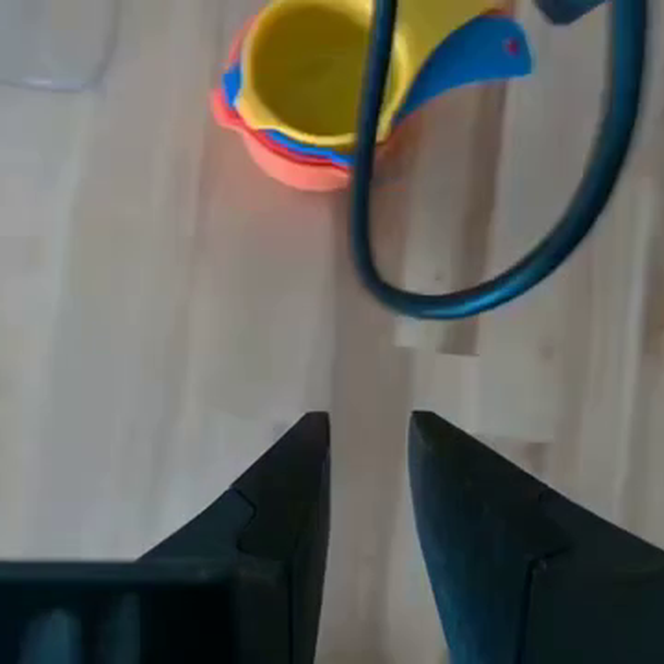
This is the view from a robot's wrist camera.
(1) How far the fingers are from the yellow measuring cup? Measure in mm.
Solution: 230 mm
